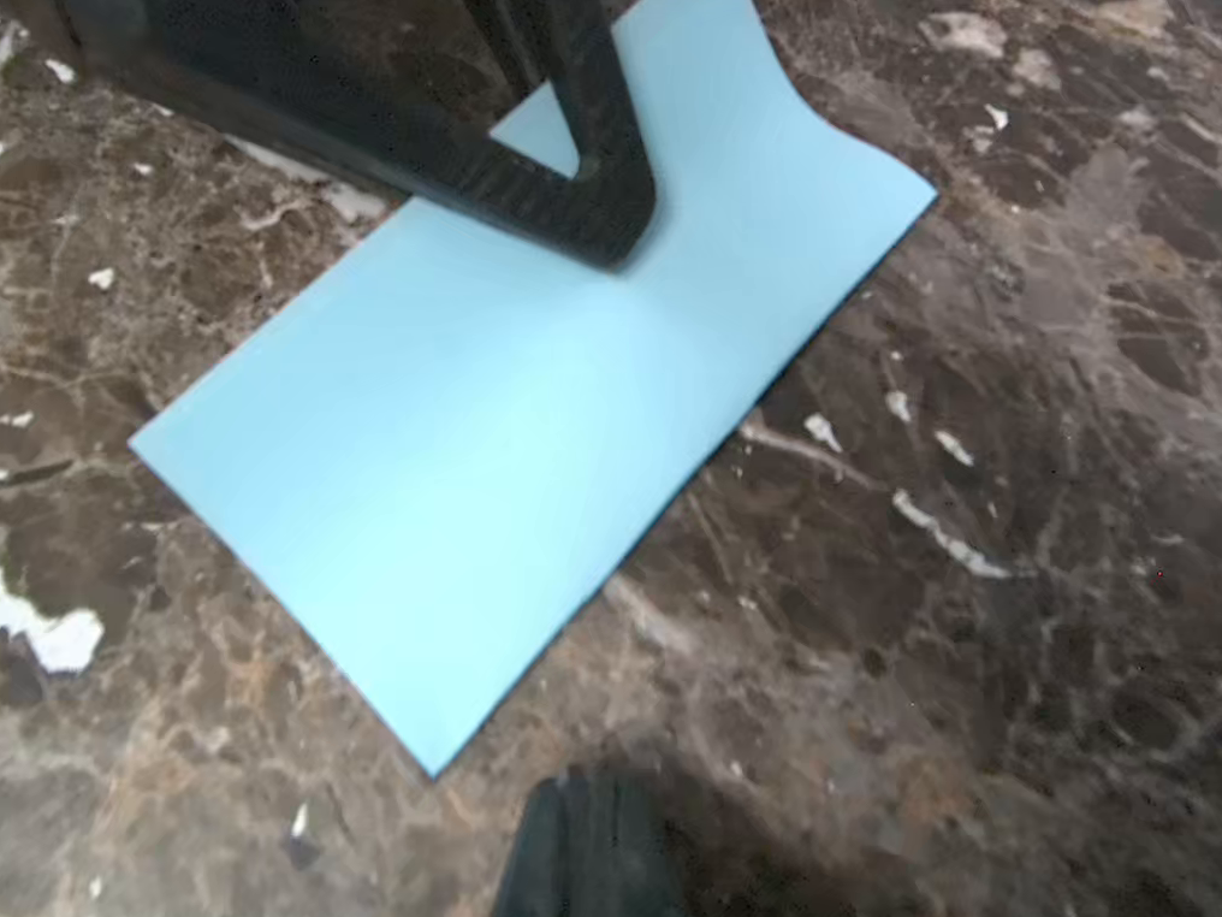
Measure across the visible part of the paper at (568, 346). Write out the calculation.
Real size ≈ 12.2 cm
Edge pixels: (285, 605), (818, 118)
Apparent size = √((818 − 285)² + (605 − 118)²) = 722 px
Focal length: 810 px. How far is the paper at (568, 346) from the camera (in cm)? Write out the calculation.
Depth = focal length × real size / apparent size = 810 × 12.2 / 722 = 13.7 cm
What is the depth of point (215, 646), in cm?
11.3
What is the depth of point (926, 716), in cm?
10.5
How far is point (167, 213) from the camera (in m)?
0.15
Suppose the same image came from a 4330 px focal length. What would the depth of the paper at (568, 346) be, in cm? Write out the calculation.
Depth = focal length × real size / apparent size = 4330 × 12.2 / 722 = 73.2 cm
